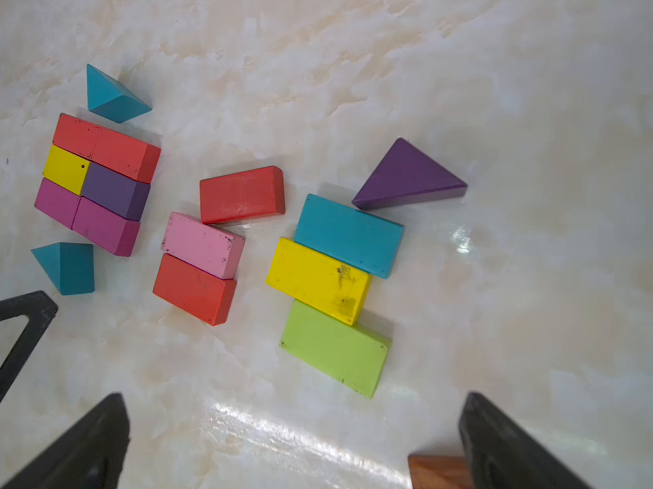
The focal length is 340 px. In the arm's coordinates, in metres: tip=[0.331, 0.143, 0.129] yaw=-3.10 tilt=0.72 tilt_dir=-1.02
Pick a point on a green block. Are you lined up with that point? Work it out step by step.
Green block: at (343, 351)
Spot straight below the gripper: (367, 350)
Gap right in the image ≈ -0.014 m
Gap up in the image ≈ -0.001 m
Image right, in the arm's axes = (cos(yaw), sin(yaw)) = (cos(-3.10), sin(-3.10)) = (-0.999, -0.042)
Image up, in the arm's axes = (-sin(yaw), cos(yaw)) = (0.042, -0.999)
Move = gap right × image right + gap up × image up = -0.014 × (-0.999, -0.042) + (-0.001) × (0.042, -0.999) = (0.014, 0.002) m
Goal = tip + move = (0.331, 0.143) + (0.014, 0.002) = (0.345, 0.145) m
Length of the move = √(0.014² + 0.002²) = 0.014 m
Lined up (within 0.02 m)? 0.014 < 0.02, so yes
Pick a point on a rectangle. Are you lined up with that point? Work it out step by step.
Rectangle: at (316, 279)
Spot straight below the gripper: (367, 350)
Gap right in the image ≈ -0.030 m
Gap up in the image ≈ 0.036 m
Image right, in the arm's axes = (cos(yaw), sin(yaw)) = (cos(-3.10), sin(-3.10)) = (-0.999, -0.042)
Image up, in the arm's axes = (-sin(yaw), cos(yaw)) = (0.042, -0.999)
Move = gap right × image right + gap up × image up = -0.030 × (-0.999, -0.042) + 0.036 × (0.042, -0.999) = (0.031, -0.035) m
Goal = tip + move = (0.331, 0.143) + (0.031, -0.035) = (0.362, 0.108) m
Length of the move = √(0.031² + (-0.035)²) = 0.047 m
Lined up (within 0.02 m)? 0.047 ≥ 0.02, so no
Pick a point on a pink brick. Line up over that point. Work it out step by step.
Pink brick: at (207, 247)
Spot straight below the gripper: (367, 350)
Gap right in the image ≈ -0.111 m
Gap up in the image ≈ 0.057 m
Image right, in the arm's axes = (cos(yaw), sin(yaw)) = (cos(-3.10), sin(-3.10)) = (-0.999, -0.042)
Image up, in the arm's axes = (-sin(yaw), cos(yaw)) = (0.042, -0.999)
Move = gap right × image right + gap up × image up = -0.111 × (-0.999, -0.042) + 0.057 × (0.042, -0.999) = (0.113, -0.052) m
Goal = tip + move = (0.331, 0.143) + (0.113, -0.052) = (0.444, 0.091) m
Length of the move = √(0.113² + (-0.052)²) = 0.124 m
Already lined up (within 0.02 m)? 0.124 ≥ 0.02, so no
